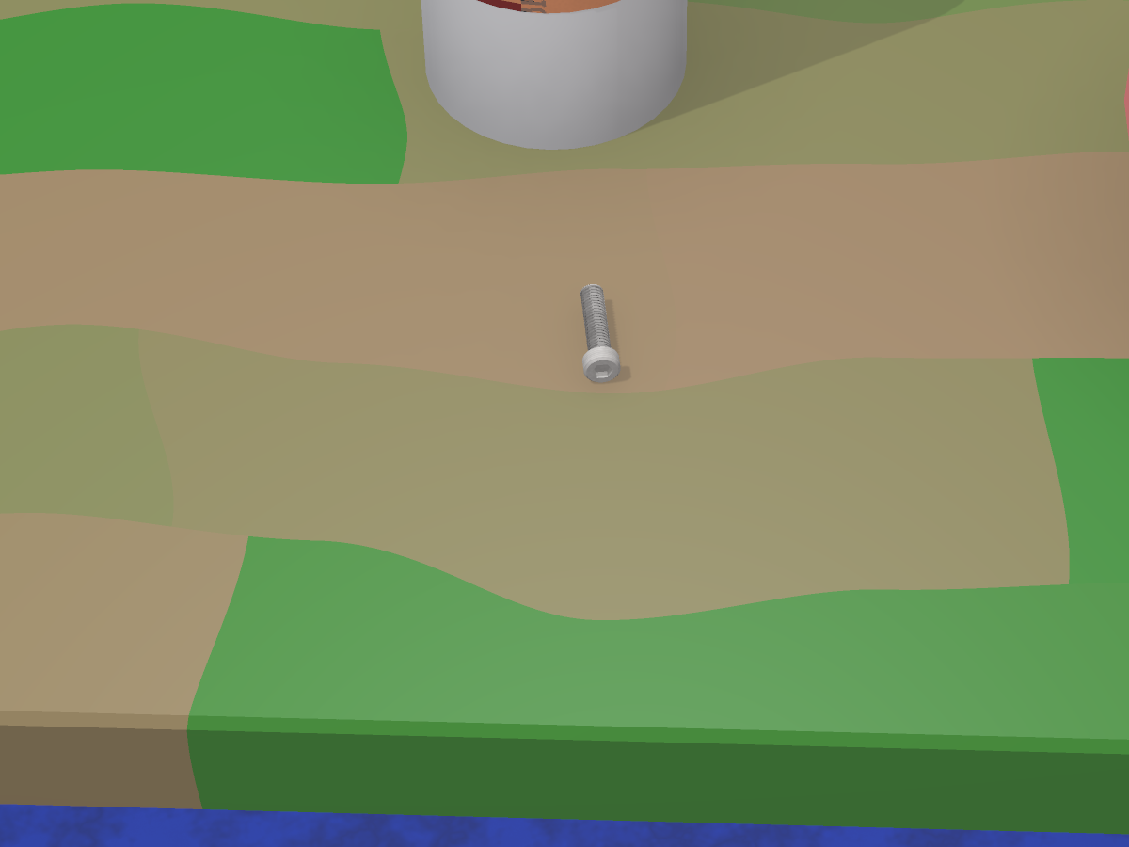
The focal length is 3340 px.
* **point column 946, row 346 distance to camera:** 27.8in
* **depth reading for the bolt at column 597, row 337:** 27.6in
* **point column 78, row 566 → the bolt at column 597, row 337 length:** 4.7in
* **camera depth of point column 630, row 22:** 28.6in
